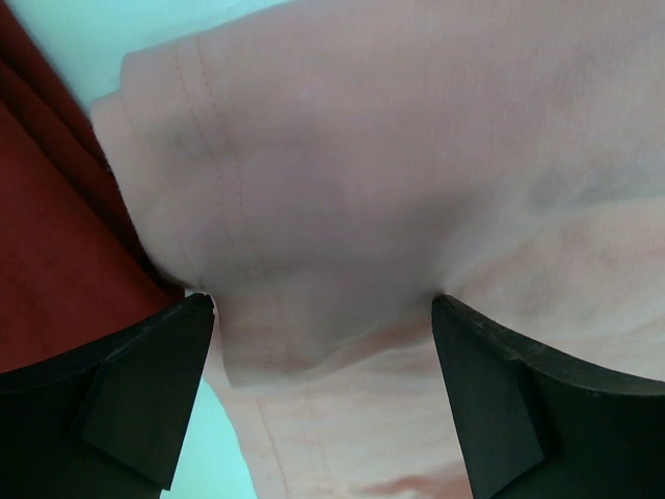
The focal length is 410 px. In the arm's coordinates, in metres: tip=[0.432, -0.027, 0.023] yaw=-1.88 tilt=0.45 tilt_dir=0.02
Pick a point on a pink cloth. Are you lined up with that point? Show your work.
Pink cloth: at (328, 163)
Where the gripper would land: (319, 298)
Error right in the image ≈ 0.003 m
Error up in the image ≈ 0.050 m
Image right, in the arm's axes = (cos(yaw), sin(yaw)) = (cos(-1.88), sin(-1.88)) = (-0.304, -0.953)
Image up, in the arm's axes = (-sin(yaw), cos(yaw)) = (0.953, -0.304)
Move = error right × image right + error up × image up = 0.003 × (-0.304, -0.953) + 0.050 × (0.953, -0.304) = (0.047, -0.018) m
New position = tip + move = (0.432, -0.027) + (0.047, -0.018) = (0.479, -0.045) m
Length of the move = √(0.047² + (-0.018)²) = 0.050 m
Lined up (within 0.02 m)? 0.050 ≥ 0.02, so no
